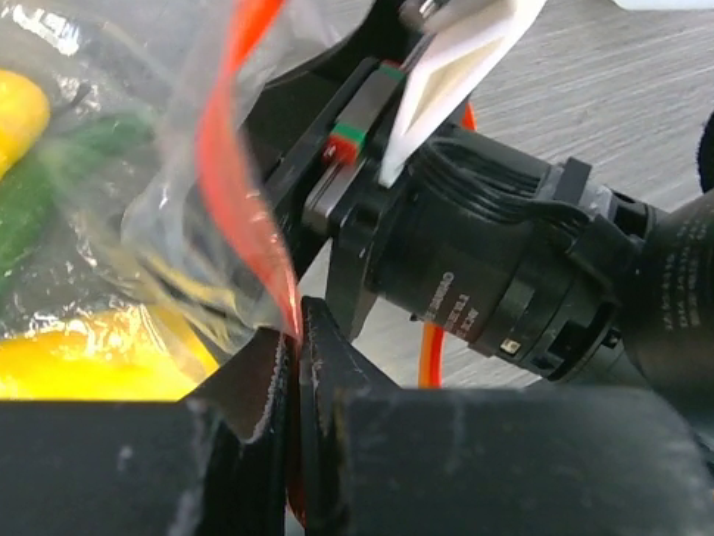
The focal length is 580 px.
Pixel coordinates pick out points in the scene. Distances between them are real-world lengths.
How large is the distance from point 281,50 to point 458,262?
174mm

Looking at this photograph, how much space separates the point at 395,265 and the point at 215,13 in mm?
171

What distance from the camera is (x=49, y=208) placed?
0.245 m

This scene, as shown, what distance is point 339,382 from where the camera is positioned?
0.090m

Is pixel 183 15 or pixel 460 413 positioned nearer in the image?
pixel 460 413

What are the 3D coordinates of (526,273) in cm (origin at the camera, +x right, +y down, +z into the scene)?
(4.2, 0.1, 14.7)

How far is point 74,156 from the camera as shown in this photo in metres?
0.245

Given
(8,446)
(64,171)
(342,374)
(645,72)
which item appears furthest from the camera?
(645,72)

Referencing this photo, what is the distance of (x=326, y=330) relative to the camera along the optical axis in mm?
118

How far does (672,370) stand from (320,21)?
0.762 ft

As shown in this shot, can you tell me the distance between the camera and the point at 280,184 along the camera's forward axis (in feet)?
0.399

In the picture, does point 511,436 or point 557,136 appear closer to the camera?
point 511,436

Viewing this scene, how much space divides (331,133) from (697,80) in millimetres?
386

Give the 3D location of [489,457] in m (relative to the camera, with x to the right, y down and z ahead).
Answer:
(0.007, 0.011, 0.033)

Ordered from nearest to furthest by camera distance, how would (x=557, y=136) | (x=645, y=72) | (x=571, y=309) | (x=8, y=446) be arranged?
(x=8, y=446), (x=571, y=309), (x=557, y=136), (x=645, y=72)

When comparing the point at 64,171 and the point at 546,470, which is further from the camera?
the point at 64,171

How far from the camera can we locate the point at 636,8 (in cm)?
35.5

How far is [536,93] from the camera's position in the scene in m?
0.351

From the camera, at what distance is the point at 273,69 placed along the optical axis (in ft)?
0.894

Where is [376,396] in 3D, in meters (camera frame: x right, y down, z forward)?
(0.001, 0.008, 0.036)

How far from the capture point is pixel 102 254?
25.2cm

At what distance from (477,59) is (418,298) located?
0.234ft

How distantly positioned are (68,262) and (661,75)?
386mm
